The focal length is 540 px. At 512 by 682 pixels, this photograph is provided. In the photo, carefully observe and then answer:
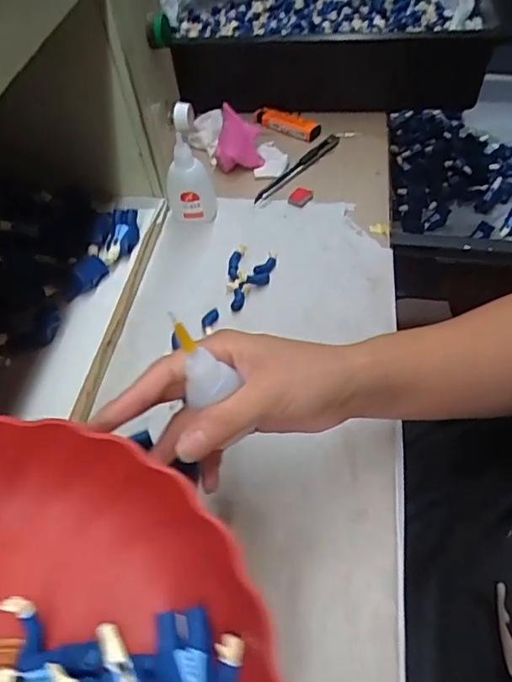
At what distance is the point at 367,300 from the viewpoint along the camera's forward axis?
0.450 meters

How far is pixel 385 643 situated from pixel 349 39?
1.825ft

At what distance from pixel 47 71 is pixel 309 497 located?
38.3 cm

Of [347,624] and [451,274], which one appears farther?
[451,274]

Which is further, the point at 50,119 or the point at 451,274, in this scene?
the point at 451,274

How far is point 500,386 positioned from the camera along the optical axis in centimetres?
33.3

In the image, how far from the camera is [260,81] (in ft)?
1.974

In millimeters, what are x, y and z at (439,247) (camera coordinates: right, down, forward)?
(228, -116, 668)

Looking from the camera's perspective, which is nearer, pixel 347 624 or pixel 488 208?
pixel 347 624

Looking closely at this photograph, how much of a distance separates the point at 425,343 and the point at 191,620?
19.4cm

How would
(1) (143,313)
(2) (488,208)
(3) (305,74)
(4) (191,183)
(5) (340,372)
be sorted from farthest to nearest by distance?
(2) (488,208)
(3) (305,74)
(4) (191,183)
(1) (143,313)
(5) (340,372)

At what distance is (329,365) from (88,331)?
233 mm

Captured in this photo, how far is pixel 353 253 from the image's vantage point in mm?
485

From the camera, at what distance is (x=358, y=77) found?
61.5cm

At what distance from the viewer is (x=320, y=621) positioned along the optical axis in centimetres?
30.8

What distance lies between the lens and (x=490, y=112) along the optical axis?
955 mm

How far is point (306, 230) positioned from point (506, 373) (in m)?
0.238

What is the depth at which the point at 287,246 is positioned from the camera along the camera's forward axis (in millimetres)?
491

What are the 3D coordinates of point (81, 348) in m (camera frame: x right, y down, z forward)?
(-0.140, 0.006, 0.432)

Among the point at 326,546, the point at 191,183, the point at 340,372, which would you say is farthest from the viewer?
the point at 191,183

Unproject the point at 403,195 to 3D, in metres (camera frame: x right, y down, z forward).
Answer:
(0.233, -0.229, 0.849)

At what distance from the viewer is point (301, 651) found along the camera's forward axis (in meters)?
0.298

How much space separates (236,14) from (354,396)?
0.607m
